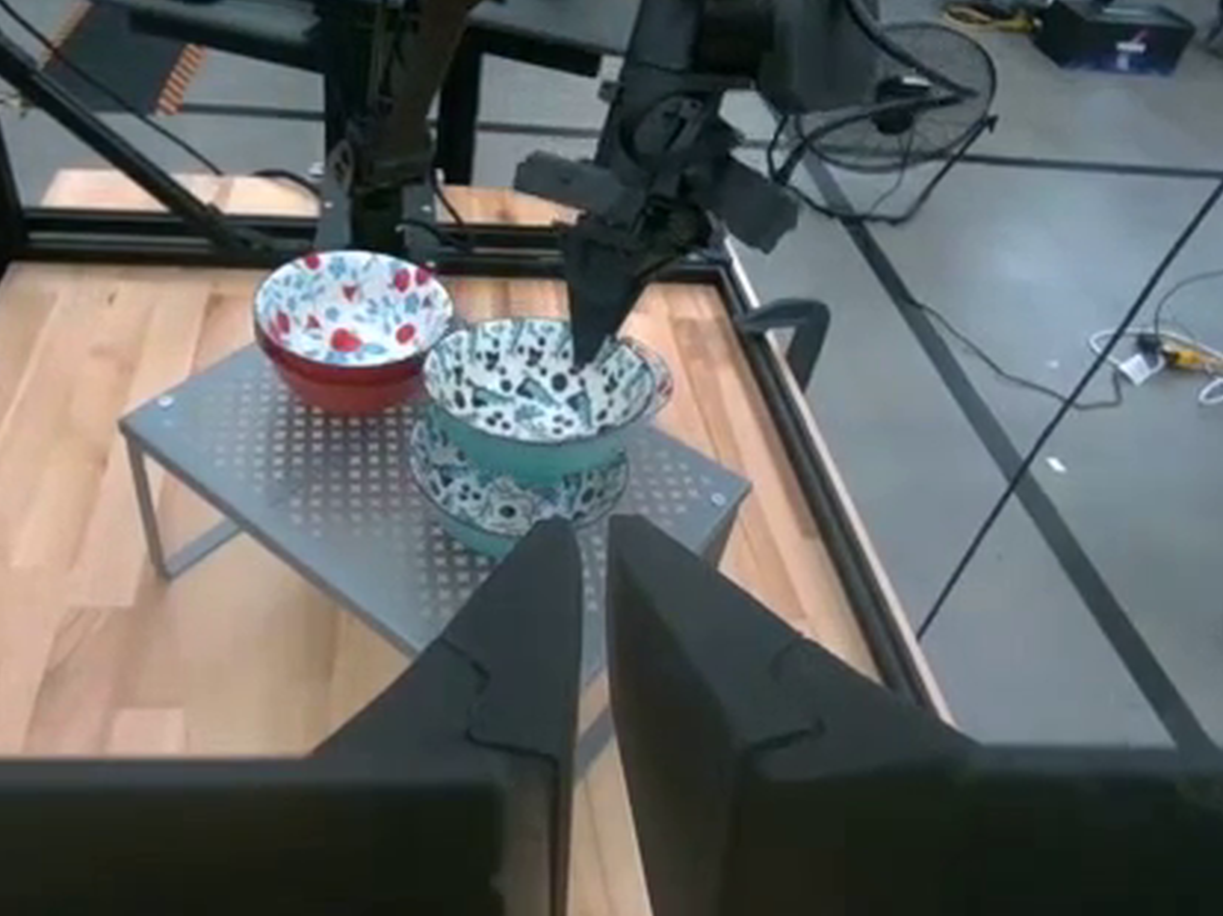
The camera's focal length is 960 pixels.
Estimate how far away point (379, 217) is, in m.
0.892
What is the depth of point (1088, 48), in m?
4.063
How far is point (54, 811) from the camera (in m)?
0.035
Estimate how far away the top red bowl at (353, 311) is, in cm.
57.1
